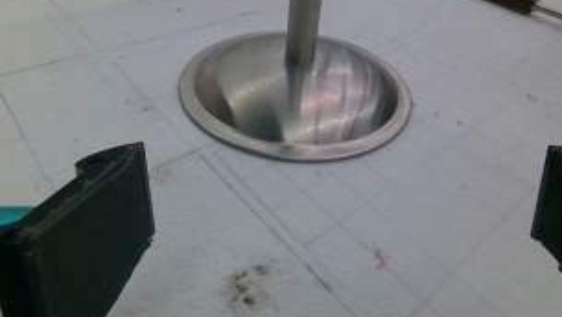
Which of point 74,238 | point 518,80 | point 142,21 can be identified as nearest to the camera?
point 74,238

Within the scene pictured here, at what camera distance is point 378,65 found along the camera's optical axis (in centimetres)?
28.2

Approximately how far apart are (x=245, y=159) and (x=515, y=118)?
182 mm

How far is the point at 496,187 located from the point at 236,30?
22.6cm

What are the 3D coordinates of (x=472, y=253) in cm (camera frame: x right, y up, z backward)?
(8.3, -4.1, -17.1)

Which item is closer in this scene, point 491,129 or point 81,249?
point 81,249

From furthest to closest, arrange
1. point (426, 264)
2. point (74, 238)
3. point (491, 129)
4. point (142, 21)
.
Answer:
point (142, 21), point (491, 129), point (426, 264), point (74, 238)

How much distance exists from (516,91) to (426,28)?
115 mm

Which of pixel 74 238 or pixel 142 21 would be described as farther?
pixel 142 21

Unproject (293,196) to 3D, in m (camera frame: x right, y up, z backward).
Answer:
(0.006, -0.018, -0.189)

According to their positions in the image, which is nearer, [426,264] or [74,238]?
[74,238]

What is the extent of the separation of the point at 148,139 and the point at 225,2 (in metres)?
0.206

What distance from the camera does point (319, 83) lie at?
0.839 ft

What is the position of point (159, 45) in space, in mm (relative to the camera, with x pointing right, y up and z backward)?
(-88, 83, -293)

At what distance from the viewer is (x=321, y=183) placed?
0.198m

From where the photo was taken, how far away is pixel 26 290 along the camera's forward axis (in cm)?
5.6

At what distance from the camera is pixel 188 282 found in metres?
0.153

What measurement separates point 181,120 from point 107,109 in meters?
0.043

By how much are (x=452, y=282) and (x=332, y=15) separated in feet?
0.906

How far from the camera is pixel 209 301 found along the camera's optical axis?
0.485 ft

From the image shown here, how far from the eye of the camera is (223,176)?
197 mm

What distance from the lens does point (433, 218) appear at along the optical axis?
184 millimetres

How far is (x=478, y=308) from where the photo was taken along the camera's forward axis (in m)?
0.151
